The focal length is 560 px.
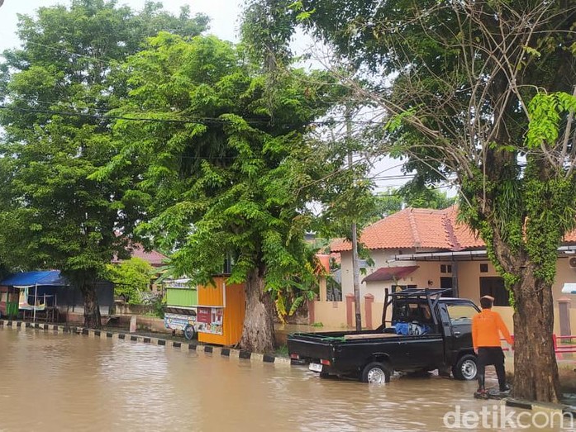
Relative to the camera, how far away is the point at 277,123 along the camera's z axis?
15515 mm

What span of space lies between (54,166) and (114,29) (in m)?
7.43

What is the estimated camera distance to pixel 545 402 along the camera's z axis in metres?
8.73

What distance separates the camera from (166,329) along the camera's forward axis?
23.3 metres

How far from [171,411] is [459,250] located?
15.0m

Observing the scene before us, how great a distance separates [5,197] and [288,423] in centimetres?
2179

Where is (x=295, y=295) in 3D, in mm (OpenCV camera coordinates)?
(336, 3580, 25281)

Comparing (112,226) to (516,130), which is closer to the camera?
(516,130)

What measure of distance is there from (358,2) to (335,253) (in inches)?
755

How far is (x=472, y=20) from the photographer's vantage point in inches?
394

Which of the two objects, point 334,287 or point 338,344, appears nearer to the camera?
point 338,344

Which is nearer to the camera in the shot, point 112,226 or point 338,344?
point 338,344

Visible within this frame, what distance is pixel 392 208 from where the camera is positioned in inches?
1579

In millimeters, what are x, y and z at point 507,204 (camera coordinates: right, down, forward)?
(3696, -194, 9425)

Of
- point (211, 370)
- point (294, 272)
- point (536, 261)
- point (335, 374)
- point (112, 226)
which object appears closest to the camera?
point (536, 261)

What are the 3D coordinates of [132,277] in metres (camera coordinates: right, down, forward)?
(-8.60, 3.39, 31.01)

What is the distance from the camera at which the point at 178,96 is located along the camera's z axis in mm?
15662

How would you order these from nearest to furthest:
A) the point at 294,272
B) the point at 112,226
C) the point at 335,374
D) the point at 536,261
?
the point at 536,261
the point at 335,374
the point at 294,272
the point at 112,226

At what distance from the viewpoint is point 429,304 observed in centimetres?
1171

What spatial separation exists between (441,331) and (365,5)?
7162 millimetres

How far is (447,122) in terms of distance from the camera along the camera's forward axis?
11995mm

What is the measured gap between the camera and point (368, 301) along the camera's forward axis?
843 inches

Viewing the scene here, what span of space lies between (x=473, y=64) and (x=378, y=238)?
50.6ft
